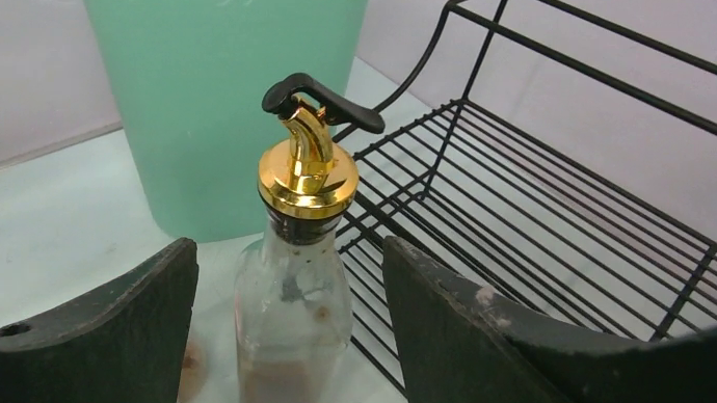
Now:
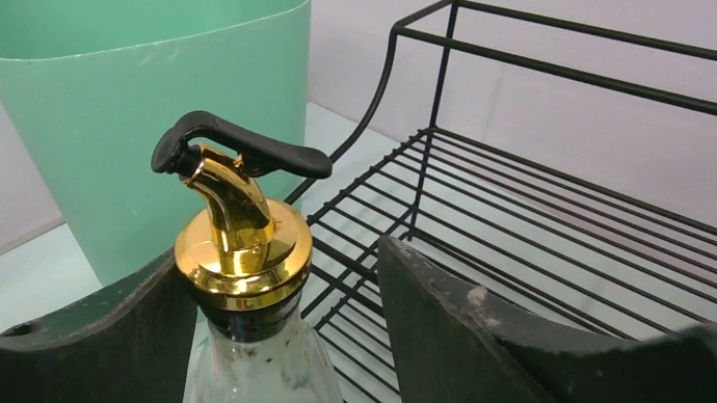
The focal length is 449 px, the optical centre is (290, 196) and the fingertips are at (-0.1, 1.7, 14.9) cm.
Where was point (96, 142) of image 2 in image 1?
[169, 68]
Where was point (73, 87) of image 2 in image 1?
[159, 18]
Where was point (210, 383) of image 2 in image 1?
[258, 272]
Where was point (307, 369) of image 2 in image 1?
[332, 277]
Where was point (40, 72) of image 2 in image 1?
[134, 0]
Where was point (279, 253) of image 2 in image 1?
[332, 183]
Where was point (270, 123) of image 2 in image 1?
[320, 72]
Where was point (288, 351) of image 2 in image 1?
[322, 258]
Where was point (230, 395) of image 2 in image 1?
[272, 283]
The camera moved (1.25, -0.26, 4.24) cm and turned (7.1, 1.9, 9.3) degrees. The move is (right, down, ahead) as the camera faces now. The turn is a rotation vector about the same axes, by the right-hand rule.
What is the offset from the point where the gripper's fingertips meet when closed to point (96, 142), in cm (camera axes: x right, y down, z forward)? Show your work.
Match in image 1: (169, 68)
Lens distortion: small
Without the rotation = (169, 68) rotated by (-7.1, -1.9, -9.3) degrees = (142, 147)
Disparity in x = 142 − 96 = 46 px
Pixels from centre = 142 − 290 = -148 px
Depth = (focal length × move right − pixels from centre × move ahead) / disparity = (449 × 1.25 − (-148) × 4.24) / 46 = (561.25 − (-627.52)) / 46 = 1188.77 / 46 = 25.8 cm
Right of the camera = (x − centre x) × depth / focal length = (96 − 290) × 25.8 / 449 = -11.1 cm
Down from the camera = (y − centre y) × depth / focal length = (142 − 196) × 25.8 / 449 = -3.1 cm
Offset = (right, down, depth) − fingertips = (-11.1, -3.1, 25.8) − (-0.1, 1.7, 14.9) = (-11.0, -4.8, 10.9) cm
Is that point where the fingertips would close? no
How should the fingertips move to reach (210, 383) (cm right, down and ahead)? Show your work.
Match in image 1: (258, 272)
Lens distortion: small
Without the rotation = (258, 272) rotated by (-7.1, -1.9, -9.3) degrees = (260, 336)
Disparity in x = 260 − 210 = 50 px
Pixels from centre = 260 − 290 = -30 px
Depth = (focal length × move right − pixels from centre × move ahead) / disparity = (449 × 1.25 − (-30) × 4.24) / 50 = (561.25 − (-127.2)) / 50 = 688.45 / 50 = 13.8 cm
Right of the camera = (x − centre x) × depth / focal length = (210 − 290) × 13.8 / 449 = -2.5 cm
Down from the camera = (y − centre y) × depth / focal length = (383 − 196) × 13.8 / 449 = 5.7 cm
Offset = (right, down, depth) − fingertips = (-2.5, 5.7, 13.8) − (-0.1, 1.7, 14.9) = (-2.4, 4.0, -1.1) cm
Is that point where the fingertips would close? maybe
